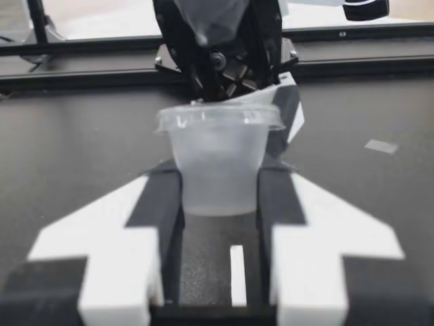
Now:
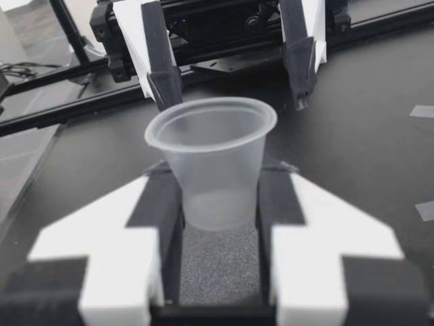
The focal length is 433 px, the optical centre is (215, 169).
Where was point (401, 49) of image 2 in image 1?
[360, 91]
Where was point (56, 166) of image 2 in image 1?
out of view
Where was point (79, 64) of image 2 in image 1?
[35, 42]
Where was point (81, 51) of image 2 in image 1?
[41, 29]
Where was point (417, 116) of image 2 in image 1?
[372, 148]
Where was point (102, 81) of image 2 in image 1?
[57, 64]
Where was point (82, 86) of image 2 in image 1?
[33, 65]
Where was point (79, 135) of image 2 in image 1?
[21, 108]
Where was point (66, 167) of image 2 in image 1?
[1, 135]
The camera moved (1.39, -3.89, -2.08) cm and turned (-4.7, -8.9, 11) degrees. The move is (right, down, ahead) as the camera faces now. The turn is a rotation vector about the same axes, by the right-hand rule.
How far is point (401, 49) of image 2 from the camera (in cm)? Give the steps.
In image 1: (360, 91)
Lens distortion: small
With the camera's turn undone = (360, 91) rotated by (4.7, 8.9, -11) degrees = (420, 12)
Shift in y = 12 - 49 = -37 px
Pixels from centre = 12 - 169 = -157 px
Depth = (focal length × move down - pixels from centre × move ahead) / shift = (433 × (-3.89) - (-157) × (-2.08)) / (-37) = (-1684.37 - 326.56) / (-37) = -2010.93 / (-37) = 54.3 cm
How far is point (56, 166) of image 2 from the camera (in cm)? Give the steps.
In image 1: out of view, so can't triangulate
Depth ≈ 57.6 cm
